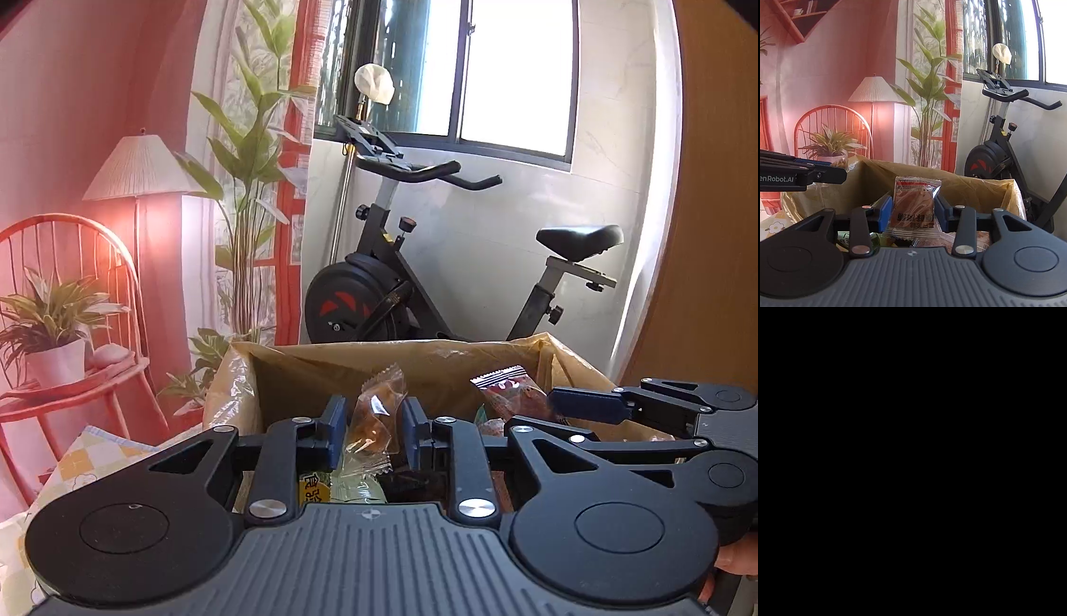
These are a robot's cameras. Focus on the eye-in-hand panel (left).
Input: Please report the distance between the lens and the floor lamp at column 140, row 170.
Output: I'd say 53.3 cm.
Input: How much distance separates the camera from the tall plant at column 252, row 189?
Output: Depth: 78.7 cm.
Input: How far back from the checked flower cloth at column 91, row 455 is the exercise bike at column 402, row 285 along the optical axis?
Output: by 76.9 cm
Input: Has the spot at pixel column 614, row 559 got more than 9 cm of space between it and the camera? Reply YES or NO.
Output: NO
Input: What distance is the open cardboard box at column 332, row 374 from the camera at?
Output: It's roughly 29.0 cm from the lens.
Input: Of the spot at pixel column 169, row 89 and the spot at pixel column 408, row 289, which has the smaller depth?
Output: The spot at pixel column 169, row 89 is closest.
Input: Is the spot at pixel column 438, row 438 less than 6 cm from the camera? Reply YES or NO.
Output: NO
